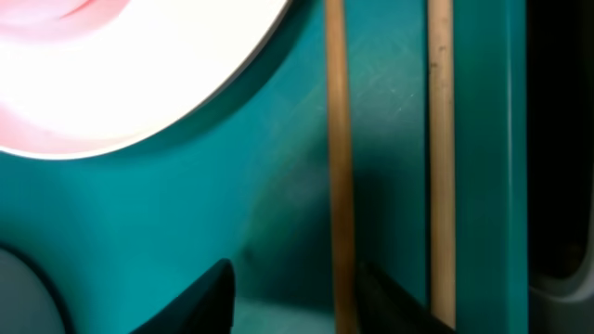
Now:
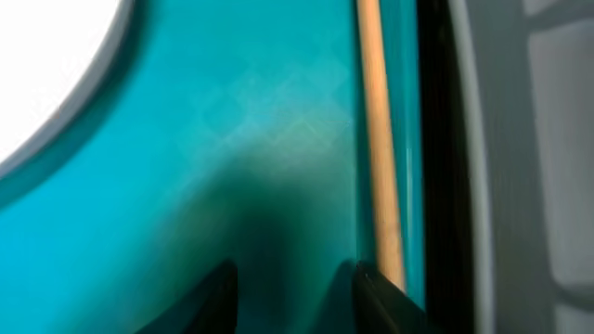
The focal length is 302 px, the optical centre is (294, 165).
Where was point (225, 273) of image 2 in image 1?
on the gripper
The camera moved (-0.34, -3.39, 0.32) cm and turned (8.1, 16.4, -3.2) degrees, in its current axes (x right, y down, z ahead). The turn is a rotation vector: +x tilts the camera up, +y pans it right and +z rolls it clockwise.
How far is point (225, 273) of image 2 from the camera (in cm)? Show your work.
Match in image 1: it moves with the camera, so can't triangulate
Depth by eye: about 8.2 cm
